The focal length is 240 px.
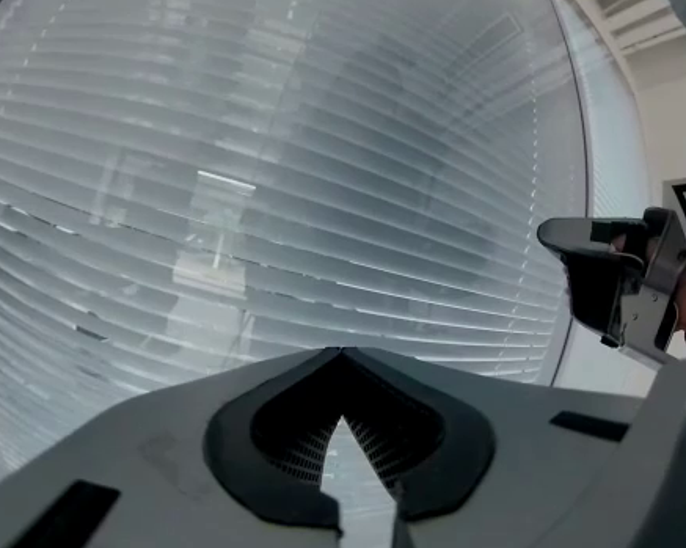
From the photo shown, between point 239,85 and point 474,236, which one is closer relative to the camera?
point 239,85

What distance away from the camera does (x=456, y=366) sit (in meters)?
0.284

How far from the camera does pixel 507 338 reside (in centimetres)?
30.9

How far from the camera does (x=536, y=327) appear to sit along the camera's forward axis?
32.9 centimetres

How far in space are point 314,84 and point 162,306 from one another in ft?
0.796

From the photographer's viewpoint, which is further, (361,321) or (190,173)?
(361,321)

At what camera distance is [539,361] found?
351 mm

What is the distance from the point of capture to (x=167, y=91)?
0.137 meters

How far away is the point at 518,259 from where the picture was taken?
291 millimetres

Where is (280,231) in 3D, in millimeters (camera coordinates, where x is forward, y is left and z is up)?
(193, 53, 35)

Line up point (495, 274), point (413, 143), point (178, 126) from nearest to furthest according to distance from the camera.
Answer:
point (178, 126), point (413, 143), point (495, 274)

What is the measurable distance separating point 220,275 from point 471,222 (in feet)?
0.883

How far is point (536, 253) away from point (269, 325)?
373 millimetres

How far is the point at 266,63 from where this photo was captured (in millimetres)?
159

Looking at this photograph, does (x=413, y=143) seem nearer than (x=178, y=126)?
No

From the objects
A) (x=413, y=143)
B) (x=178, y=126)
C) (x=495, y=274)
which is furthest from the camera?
(x=495, y=274)

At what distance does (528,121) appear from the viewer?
0.868 feet

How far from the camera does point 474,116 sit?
9.28 inches

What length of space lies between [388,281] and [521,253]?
0.218m

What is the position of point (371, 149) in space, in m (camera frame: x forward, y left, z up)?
(0.204, -0.028, 0.117)

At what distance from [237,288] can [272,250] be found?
43 millimetres

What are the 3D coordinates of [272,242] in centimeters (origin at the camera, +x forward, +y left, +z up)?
(19.2, 5.9, 2.6)
